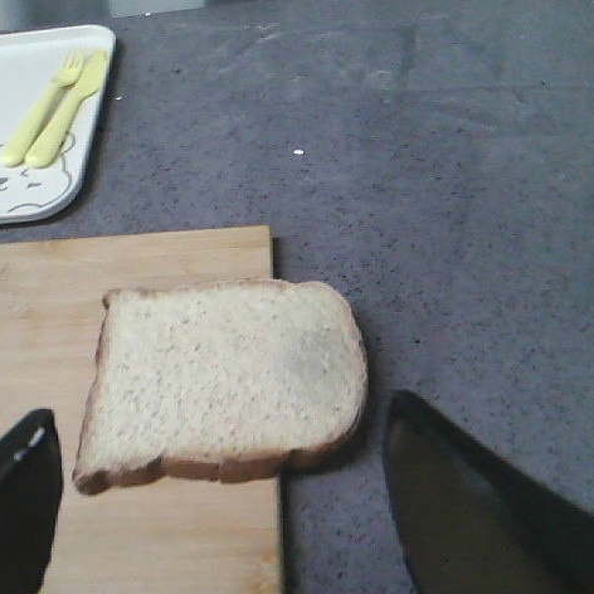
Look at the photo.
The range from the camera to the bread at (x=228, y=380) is 0.305 m.
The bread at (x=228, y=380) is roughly 0.137 m across.
